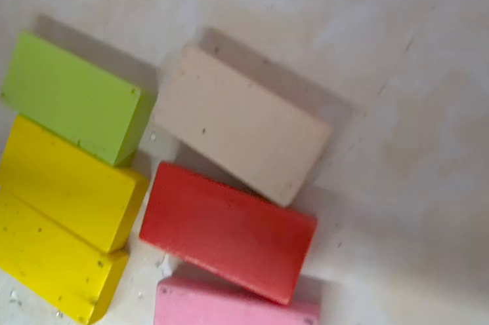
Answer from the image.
### Grasp planning: width of the red block at x=232, y=233? Reply in plain English.
Approximately 30mm.

### Could you tell me the width of the green block at x=61, y=91? Reply in plain English.
About 30mm across.

### Measure the red block at x=232, y=233 for me, longest side. Reply in plain English.
Somewhere around 61mm.

### Need to know how long the green block at x=61, y=91 is before moving on. Reply in plain English.
close to 62mm

